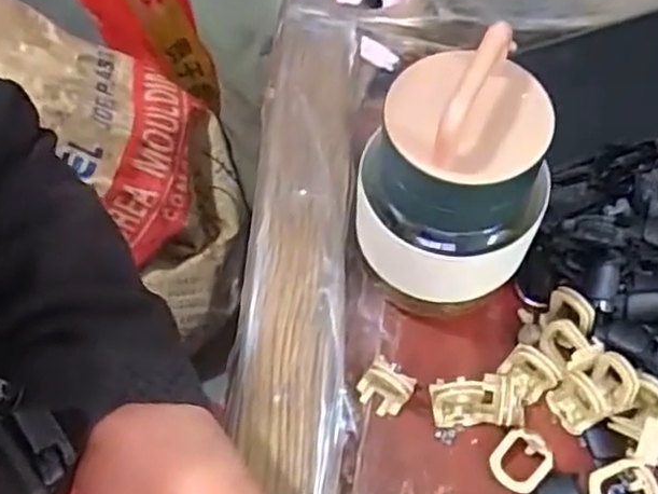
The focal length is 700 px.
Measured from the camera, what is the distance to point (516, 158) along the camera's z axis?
9.38 inches

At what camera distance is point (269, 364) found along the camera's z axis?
0.995 feet

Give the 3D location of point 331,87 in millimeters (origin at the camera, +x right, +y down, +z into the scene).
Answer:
(1, -87, 382)

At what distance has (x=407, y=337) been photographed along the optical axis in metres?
0.326

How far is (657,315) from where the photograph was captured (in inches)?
11.89

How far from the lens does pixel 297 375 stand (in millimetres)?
302

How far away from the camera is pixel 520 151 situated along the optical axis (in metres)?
0.239

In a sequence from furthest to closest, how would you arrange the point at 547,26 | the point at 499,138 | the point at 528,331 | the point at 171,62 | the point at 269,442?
the point at 171,62, the point at 547,26, the point at 528,331, the point at 269,442, the point at 499,138

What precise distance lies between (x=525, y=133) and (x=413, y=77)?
44 millimetres

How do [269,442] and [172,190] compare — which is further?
[172,190]

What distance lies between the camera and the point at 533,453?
293mm

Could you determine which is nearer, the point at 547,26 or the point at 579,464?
the point at 579,464

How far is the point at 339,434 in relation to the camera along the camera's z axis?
0.300 m

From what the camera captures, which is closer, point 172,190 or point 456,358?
point 456,358

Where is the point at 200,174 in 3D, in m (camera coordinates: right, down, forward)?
(-0.166, -0.094, 0.902)

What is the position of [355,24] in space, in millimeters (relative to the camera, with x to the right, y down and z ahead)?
(16, -128, 401)

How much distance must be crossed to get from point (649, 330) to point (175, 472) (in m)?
0.207

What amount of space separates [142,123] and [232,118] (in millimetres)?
103

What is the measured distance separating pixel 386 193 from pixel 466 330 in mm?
89

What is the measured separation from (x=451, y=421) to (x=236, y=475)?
0.113 metres

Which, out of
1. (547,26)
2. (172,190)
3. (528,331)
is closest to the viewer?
(528,331)

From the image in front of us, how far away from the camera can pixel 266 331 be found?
312 millimetres

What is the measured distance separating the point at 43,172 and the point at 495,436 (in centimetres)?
21.8
